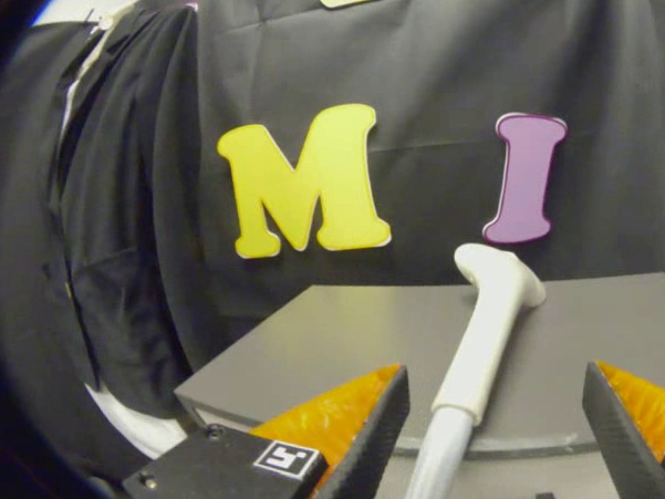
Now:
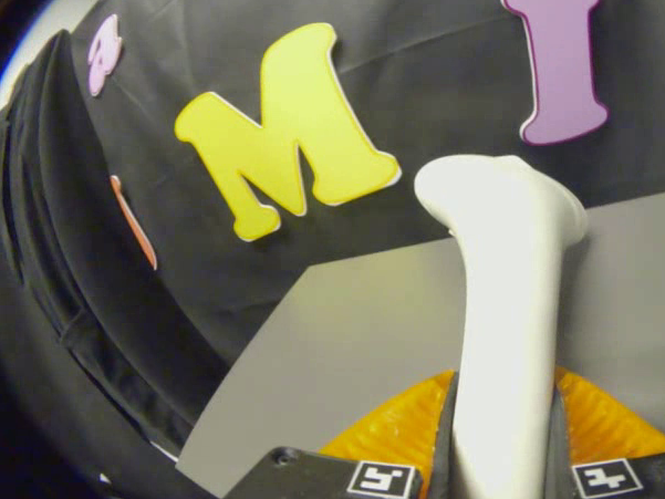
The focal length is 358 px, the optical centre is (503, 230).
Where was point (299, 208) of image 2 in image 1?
[300, 244]
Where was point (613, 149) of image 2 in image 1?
[549, 252]
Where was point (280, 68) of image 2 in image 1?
[326, 130]
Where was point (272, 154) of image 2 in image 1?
[295, 194]
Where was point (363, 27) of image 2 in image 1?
[396, 120]
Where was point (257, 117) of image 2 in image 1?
[293, 161]
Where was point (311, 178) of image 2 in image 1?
[319, 223]
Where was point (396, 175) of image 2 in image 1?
[386, 240]
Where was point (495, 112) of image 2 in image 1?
[469, 210]
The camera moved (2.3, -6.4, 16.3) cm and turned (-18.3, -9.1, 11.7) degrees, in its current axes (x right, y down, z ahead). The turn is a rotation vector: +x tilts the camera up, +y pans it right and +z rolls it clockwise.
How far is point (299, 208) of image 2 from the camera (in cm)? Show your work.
In image 1: (300, 244)
Lens distortion: too large to triangulate
Depth by eye ≈ 50.7 cm
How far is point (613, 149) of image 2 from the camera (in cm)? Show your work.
In image 1: (549, 252)
Lens distortion: too large to triangulate
Depth by eye ≈ 51.0 cm
